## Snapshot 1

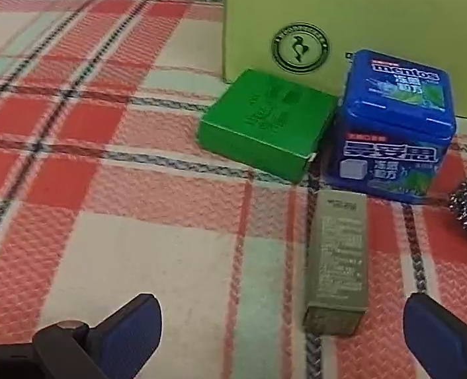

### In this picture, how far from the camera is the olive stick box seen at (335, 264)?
7.5 inches.

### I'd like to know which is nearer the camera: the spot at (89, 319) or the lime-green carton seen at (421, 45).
The spot at (89, 319).

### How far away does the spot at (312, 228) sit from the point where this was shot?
8.5 inches.

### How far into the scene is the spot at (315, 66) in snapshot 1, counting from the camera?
11.6 inches.

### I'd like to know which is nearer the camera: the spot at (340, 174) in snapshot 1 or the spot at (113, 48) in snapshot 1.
The spot at (340, 174) in snapshot 1.

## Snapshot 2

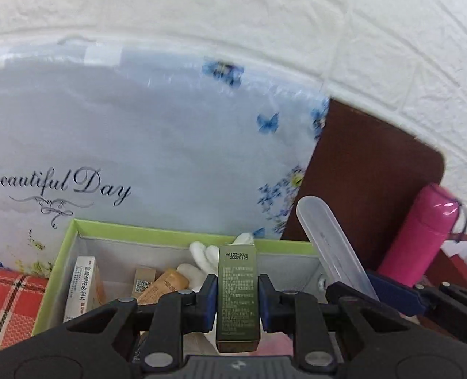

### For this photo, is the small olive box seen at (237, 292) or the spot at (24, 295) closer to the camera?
The small olive box seen at (237, 292).

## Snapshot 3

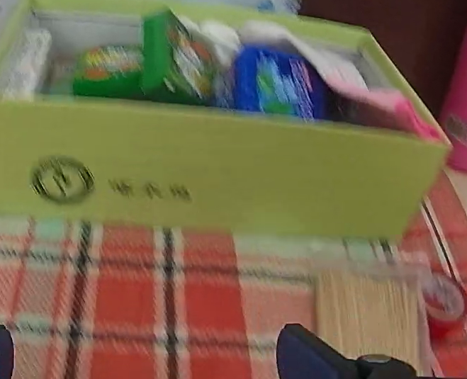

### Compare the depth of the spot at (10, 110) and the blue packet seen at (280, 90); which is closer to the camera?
The spot at (10, 110).

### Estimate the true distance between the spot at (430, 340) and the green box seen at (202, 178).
6.8 inches.

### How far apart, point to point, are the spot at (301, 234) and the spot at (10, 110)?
7.7 inches.

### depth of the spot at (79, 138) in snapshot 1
10.6 inches.

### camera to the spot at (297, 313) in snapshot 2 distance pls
3.3 inches.

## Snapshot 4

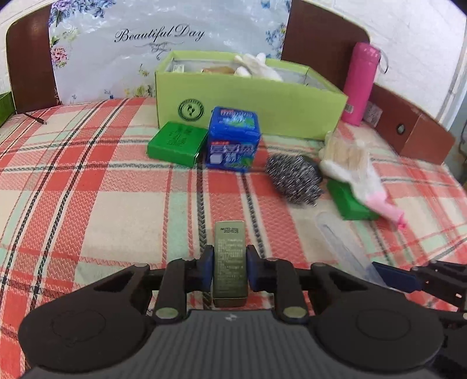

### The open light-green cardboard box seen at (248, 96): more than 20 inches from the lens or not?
No.

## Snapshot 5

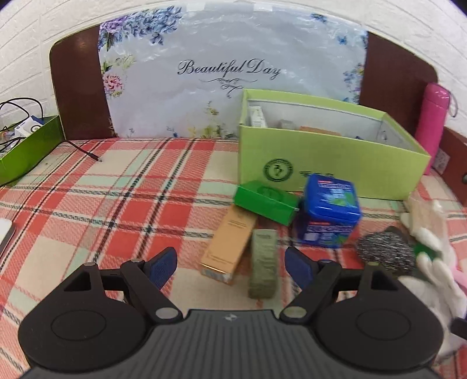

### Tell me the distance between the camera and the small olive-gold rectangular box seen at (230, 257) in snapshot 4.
5.2 inches.

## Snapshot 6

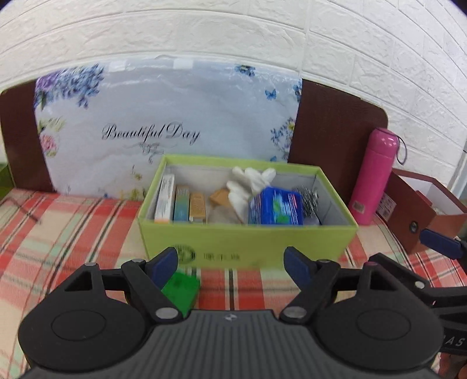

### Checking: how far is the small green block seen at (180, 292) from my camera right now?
9.1 inches.

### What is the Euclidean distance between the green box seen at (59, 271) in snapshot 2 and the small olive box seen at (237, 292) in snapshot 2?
6.2 inches.

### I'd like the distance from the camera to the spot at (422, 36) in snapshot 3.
17.5 inches.

